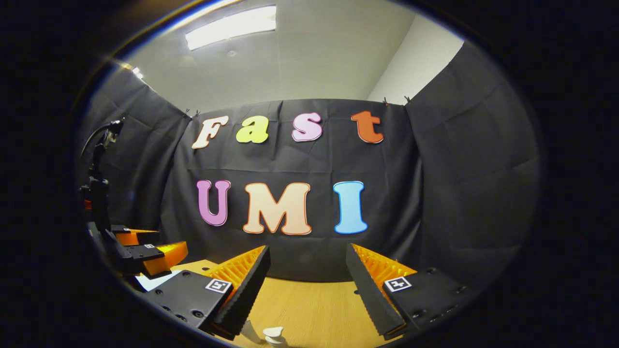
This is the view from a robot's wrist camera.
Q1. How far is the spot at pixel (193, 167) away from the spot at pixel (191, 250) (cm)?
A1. 66.3

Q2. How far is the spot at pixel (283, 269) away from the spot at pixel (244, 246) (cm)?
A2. 25.2

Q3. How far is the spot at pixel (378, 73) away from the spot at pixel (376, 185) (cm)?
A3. 213.5

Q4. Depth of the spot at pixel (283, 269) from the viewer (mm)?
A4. 692

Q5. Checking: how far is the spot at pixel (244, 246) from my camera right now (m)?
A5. 0.718

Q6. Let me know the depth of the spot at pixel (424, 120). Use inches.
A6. 29.0

